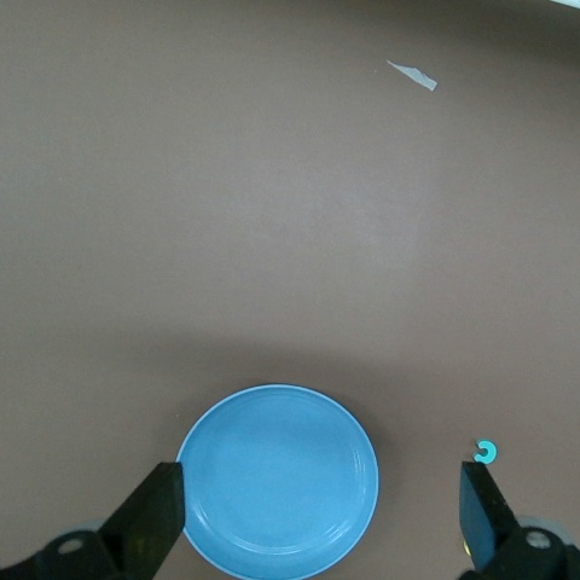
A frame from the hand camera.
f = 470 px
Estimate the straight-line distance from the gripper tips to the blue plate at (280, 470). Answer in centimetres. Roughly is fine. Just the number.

34

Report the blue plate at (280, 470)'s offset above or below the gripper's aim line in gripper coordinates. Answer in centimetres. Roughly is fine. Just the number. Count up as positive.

-14

